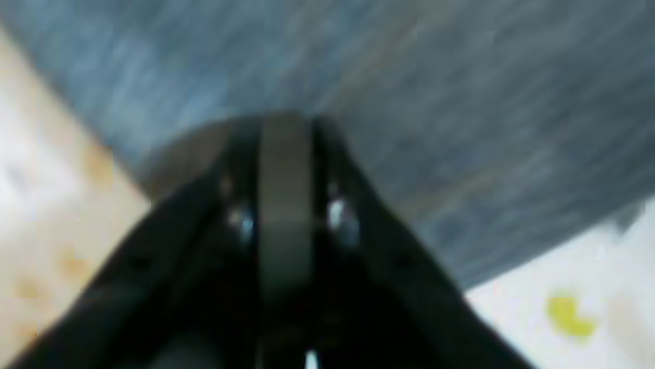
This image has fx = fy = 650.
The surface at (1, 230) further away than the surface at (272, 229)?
Yes.
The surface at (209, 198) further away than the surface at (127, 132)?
No.
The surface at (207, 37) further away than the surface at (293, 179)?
Yes.
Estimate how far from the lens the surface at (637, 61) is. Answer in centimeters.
About 13.5 centimetres.
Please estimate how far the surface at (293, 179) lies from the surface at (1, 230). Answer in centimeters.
About 7.0 centimetres.
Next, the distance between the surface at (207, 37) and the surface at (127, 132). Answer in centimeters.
About 2.5 centimetres.
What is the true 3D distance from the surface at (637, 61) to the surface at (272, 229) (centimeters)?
About 8.6 centimetres.
